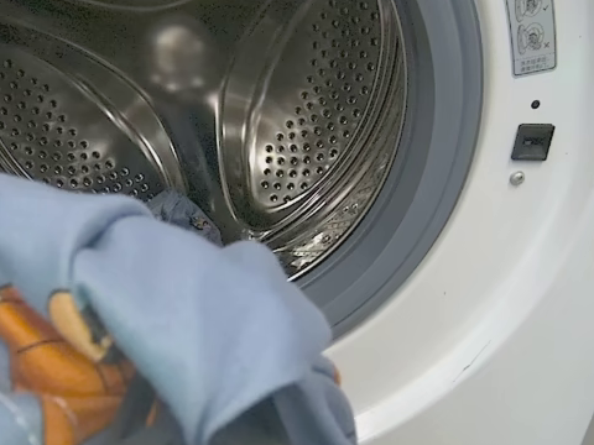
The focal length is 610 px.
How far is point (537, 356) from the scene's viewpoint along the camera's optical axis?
16.37 inches

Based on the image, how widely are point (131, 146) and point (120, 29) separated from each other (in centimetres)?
12.4

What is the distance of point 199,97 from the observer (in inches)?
25.62

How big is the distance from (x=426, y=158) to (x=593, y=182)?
9.6cm

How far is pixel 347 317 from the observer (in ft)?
1.283

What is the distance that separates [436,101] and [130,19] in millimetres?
378

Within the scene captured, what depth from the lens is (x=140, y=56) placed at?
2.030 ft

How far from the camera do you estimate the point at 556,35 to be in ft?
1.121

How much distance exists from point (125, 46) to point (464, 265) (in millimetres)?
412

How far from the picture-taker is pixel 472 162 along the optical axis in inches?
14.51

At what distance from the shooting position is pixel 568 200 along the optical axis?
37.8 centimetres

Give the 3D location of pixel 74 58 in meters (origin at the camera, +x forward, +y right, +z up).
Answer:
(0.591, -0.225, 0.167)

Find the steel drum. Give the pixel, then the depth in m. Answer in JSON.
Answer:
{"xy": [165, 52], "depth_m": 0.623}

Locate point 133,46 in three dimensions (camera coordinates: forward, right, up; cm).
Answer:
(61.2, -17.0, 18.3)

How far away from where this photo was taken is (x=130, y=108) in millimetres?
635
